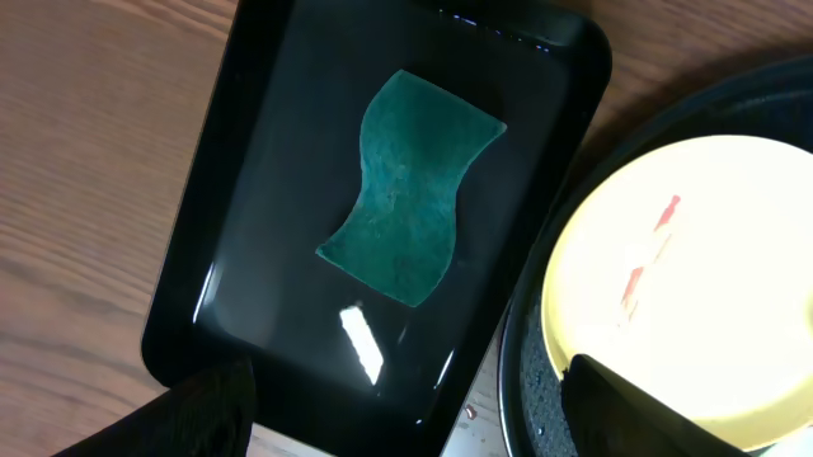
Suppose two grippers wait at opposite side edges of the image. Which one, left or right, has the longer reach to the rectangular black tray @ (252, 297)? right
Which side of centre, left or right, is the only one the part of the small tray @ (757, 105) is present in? right
